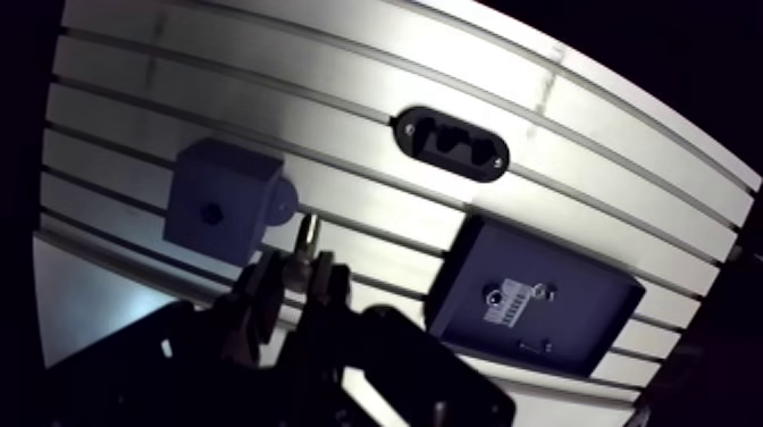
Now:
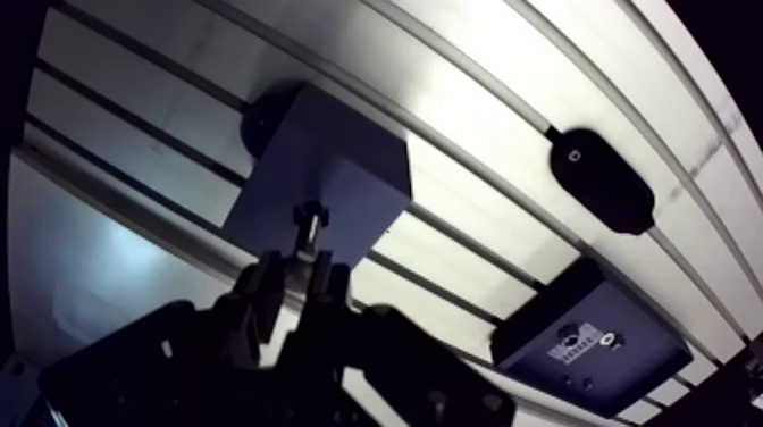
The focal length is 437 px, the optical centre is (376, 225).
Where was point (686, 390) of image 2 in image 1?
[675, 335]
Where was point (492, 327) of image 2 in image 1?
[420, 303]
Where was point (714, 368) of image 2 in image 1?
[694, 303]
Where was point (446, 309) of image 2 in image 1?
[373, 293]
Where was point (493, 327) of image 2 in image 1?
[421, 303]
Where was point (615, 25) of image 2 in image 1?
[408, 23]
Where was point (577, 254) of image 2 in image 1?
[463, 216]
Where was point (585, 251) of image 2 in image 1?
[471, 211]
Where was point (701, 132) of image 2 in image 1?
[531, 74]
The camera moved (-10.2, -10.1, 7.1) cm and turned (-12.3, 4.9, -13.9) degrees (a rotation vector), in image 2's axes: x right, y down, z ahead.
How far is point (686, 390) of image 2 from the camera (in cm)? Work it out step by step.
Match in image 1: (675, 335)
Lens distortion: too large to triangulate
Estimated depth ~ 44.9 cm
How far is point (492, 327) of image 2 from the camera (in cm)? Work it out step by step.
Match in image 1: (420, 303)
Lens distortion: small
With the camera's turn undone = (420, 303) rotated by (12.3, -4.9, 13.9) degrees = (374, 213)
Shift in x = 374 - 492 = -118 px
Pixels from centre = 374 - 376 = -2 px
Depth = (focal length * move right - pixels from centre * move ahead) / shift = (437 * (-10.2) - (-2) * 7.1) / (-118) = (-4457.4 - (-14.2)) / (-118) = -4443.2 / (-118) = 37.7 cm
